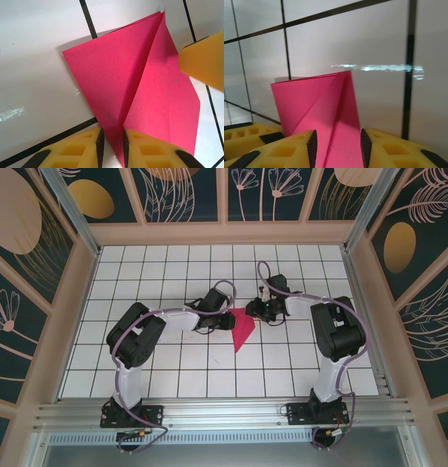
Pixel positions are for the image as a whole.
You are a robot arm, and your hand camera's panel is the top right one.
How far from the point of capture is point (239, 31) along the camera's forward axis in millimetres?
172

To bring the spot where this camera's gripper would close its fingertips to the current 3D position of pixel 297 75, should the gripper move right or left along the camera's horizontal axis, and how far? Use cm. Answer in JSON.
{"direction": "left", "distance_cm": 3.6}

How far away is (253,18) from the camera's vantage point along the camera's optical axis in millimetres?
147

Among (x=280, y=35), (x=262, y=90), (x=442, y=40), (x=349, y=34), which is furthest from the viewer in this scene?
(x=262, y=90)

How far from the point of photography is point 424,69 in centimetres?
6.7

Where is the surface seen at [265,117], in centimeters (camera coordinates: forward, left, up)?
(17.5, 9.0, -4.1)

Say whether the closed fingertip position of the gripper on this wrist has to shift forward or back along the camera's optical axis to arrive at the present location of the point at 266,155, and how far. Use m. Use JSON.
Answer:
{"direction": "back", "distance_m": 0.032}

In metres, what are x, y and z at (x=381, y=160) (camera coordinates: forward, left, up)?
(0.056, -0.019, -0.031)

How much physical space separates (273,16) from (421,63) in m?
0.13

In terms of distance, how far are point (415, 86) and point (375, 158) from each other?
0.133 ft

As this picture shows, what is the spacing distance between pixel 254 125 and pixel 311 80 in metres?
0.10

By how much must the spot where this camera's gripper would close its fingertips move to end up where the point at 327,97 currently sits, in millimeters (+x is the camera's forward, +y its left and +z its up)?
(13, 9, 25)

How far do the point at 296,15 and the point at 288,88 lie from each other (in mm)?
64

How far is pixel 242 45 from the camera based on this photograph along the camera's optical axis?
174 millimetres

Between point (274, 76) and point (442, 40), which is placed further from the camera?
point (274, 76)

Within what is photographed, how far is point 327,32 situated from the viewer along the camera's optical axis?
0.10 meters

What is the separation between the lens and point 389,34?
0.07 metres

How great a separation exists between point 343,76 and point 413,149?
0.06m

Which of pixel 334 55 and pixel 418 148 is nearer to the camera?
pixel 418 148

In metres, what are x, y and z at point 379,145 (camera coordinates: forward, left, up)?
(0.067, -0.021, -0.029)

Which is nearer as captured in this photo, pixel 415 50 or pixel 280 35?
pixel 415 50

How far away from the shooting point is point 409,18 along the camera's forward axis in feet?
0.22

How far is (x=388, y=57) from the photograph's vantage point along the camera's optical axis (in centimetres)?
7.5

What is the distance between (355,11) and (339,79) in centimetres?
4.3

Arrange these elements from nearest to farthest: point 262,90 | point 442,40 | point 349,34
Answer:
point 442,40 < point 349,34 < point 262,90

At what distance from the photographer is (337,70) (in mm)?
96

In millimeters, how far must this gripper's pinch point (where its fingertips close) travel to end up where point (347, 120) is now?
13
